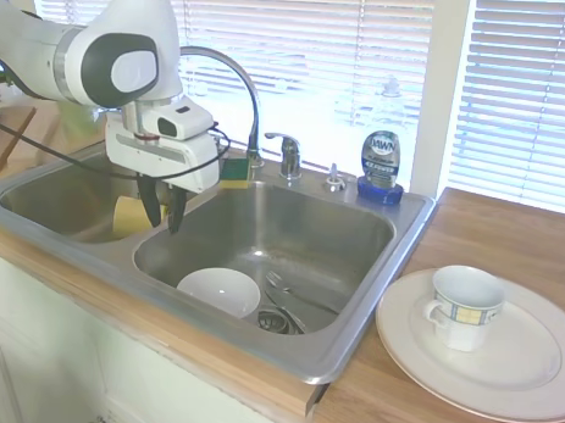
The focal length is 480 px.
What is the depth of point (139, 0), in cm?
56.7
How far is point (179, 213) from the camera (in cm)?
70.3
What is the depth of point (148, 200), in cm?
74.1
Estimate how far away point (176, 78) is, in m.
0.63
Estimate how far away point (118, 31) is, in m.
0.54
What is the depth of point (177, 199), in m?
0.69
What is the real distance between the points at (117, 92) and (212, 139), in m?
0.15
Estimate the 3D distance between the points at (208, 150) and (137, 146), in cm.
12.4
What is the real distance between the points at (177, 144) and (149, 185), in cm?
13.9
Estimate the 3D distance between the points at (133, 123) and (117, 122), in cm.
7.6
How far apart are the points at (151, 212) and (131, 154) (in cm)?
10.4
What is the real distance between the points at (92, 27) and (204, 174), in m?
0.23
